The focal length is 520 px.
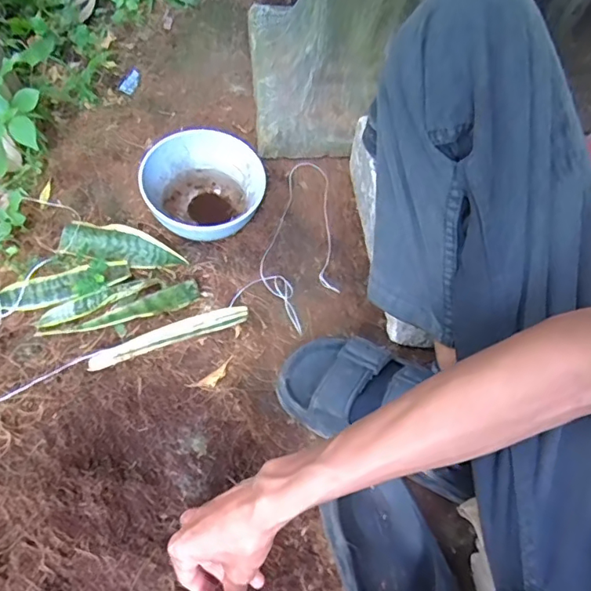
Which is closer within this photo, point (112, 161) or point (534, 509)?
point (534, 509)

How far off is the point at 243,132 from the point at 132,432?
17.94 inches

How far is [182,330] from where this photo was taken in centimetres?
61.1

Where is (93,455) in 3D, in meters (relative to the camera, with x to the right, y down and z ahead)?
(-0.205, 0.162, 0.524)

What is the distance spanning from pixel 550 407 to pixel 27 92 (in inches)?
24.38

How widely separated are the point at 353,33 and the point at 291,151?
17.2 centimetres

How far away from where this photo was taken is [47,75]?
0.817 m

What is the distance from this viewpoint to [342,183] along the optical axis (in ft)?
2.433

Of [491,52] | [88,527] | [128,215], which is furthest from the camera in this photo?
[128,215]

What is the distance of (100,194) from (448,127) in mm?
503

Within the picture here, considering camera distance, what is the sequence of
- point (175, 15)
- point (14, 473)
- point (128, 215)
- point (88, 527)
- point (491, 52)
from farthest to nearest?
1. point (175, 15)
2. point (128, 215)
3. point (14, 473)
4. point (88, 527)
5. point (491, 52)

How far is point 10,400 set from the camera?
550mm

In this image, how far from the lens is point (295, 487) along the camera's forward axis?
359 millimetres

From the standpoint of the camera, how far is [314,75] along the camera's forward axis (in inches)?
28.28

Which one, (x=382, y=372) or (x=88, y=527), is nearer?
(x=88, y=527)

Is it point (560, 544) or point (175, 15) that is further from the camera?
point (175, 15)

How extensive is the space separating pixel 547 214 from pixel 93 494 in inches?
17.92

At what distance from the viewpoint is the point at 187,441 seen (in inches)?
21.97

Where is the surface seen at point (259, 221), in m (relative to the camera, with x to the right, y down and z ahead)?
(-0.049, -0.100, 0.694)

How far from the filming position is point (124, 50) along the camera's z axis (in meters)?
0.855

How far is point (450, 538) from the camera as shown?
21.49 inches

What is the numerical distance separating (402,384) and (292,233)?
269 millimetres

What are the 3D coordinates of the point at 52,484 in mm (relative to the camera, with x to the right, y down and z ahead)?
(-226, 176, 480)
